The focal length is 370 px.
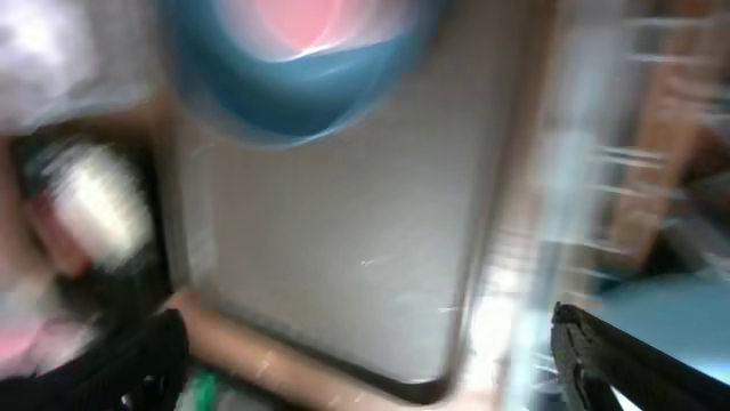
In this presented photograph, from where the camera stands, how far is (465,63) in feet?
0.752

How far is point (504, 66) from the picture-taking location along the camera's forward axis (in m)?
0.220

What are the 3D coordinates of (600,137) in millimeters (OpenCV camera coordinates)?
(132, -37, 203)

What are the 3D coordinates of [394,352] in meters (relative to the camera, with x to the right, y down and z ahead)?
(0.028, 0.128, 0.319)

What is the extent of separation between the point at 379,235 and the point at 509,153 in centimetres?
11.5

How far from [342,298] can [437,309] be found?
0.284 ft

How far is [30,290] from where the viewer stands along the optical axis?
0.555 metres

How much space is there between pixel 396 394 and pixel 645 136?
0.878 ft

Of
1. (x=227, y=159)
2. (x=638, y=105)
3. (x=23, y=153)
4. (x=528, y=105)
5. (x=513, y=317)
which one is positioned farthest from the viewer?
(x=23, y=153)

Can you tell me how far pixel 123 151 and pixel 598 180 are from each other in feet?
1.502

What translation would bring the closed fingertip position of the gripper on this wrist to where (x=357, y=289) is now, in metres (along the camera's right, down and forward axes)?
(-0.003, 0.039, 0.224)

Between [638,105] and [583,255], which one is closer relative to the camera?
[638,105]

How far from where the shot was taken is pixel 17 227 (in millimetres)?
535

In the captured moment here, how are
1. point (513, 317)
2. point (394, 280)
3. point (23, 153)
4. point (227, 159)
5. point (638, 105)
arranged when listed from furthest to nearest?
point (23, 153) → point (227, 159) → point (394, 280) → point (513, 317) → point (638, 105)

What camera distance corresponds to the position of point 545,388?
262 mm

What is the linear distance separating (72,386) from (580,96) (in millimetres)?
238

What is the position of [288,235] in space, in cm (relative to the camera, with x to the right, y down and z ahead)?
(-6.7, 2.9, 33.9)

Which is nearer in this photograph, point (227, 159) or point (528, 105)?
point (528, 105)

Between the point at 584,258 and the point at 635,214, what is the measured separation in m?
0.038

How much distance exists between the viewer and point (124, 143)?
0.412 meters

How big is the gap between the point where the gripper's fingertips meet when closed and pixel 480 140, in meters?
0.179

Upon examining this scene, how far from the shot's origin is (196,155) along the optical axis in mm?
360

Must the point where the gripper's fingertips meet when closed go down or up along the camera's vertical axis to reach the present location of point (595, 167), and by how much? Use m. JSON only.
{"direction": "up", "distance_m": 0.055}

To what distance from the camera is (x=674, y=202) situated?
0.193 meters

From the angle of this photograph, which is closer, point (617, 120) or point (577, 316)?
point (577, 316)

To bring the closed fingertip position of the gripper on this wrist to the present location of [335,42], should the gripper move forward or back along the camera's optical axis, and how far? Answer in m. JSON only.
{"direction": "forward", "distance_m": 0.076}

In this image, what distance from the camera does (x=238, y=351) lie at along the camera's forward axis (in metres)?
0.428
